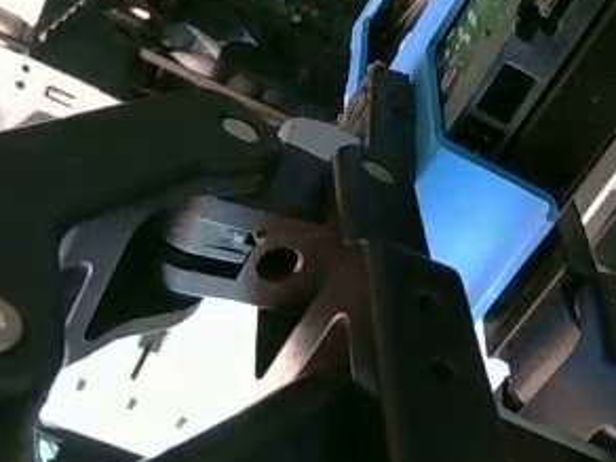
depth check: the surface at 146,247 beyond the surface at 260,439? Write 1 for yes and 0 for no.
1
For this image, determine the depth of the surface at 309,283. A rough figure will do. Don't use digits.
four inches
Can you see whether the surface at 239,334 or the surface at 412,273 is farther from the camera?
the surface at 239,334
